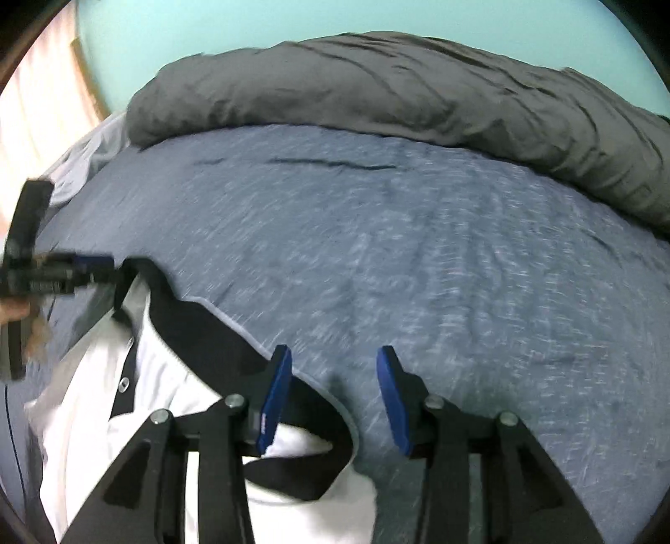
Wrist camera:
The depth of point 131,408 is 15.7 cm.
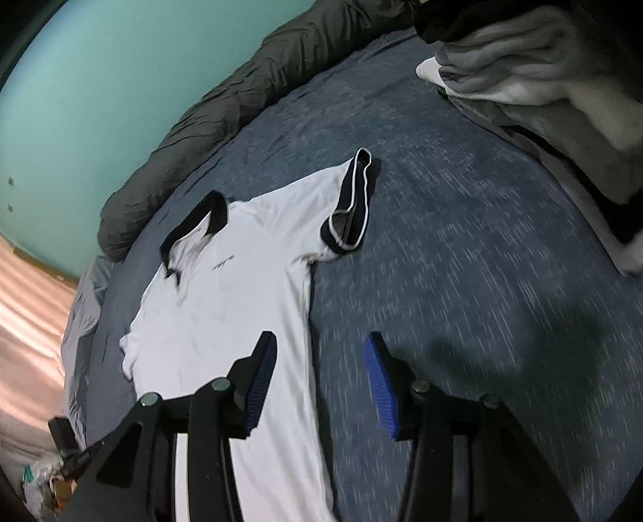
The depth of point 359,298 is 24.6 cm.
